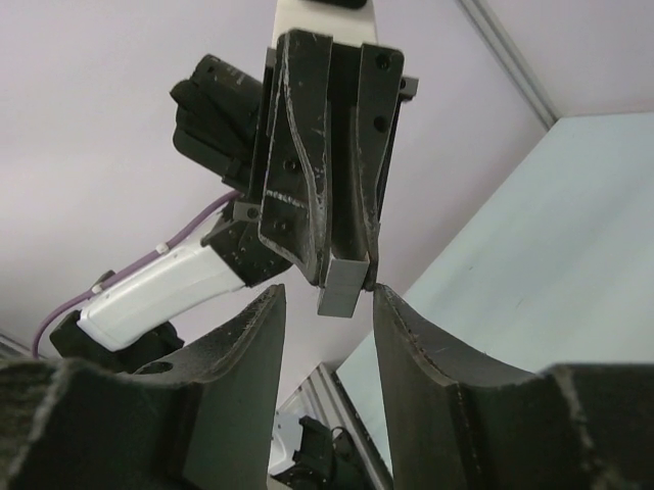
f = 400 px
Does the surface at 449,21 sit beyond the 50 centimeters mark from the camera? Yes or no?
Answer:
Yes.
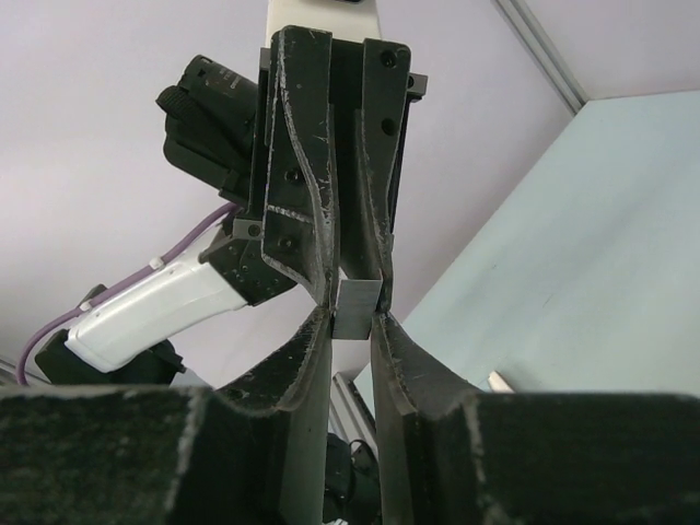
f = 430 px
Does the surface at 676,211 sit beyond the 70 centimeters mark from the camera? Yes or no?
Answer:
No.
